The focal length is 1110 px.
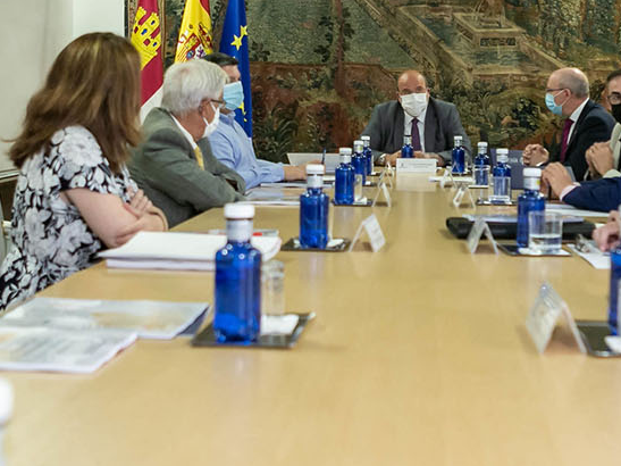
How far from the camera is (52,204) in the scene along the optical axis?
117 inches

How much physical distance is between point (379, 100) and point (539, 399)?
712 cm

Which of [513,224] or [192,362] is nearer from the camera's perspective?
[192,362]

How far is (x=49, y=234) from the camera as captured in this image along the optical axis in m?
2.99

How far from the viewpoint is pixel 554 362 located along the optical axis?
167 cm

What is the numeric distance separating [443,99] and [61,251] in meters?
5.77

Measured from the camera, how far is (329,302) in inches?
85.7

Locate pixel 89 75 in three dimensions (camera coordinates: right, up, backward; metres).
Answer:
(-0.59, 0.43, -3.03)

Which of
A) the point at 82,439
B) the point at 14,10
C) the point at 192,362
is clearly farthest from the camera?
the point at 14,10

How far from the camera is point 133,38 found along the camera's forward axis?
325 inches

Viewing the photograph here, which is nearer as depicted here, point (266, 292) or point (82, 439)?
point (82, 439)

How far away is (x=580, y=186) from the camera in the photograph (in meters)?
4.28

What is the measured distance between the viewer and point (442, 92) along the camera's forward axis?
27.6 feet

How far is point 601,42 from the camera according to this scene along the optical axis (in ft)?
27.3

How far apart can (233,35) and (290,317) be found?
6.51m

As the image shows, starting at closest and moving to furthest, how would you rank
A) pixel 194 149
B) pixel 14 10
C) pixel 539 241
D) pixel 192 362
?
pixel 192 362 → pixel 539 241 → pixel 194 149 → pixel 14 10

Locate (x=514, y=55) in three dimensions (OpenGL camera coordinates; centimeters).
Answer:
(158, 137, -838)

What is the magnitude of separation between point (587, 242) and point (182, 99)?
6.37ft

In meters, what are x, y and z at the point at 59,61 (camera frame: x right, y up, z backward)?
(-0.68, 0.46, -3.05)

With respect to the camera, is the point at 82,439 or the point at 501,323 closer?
the point at 82,439

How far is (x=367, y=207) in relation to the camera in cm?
421

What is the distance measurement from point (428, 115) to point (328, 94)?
2.99 feet

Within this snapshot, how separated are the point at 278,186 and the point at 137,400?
13.7ft
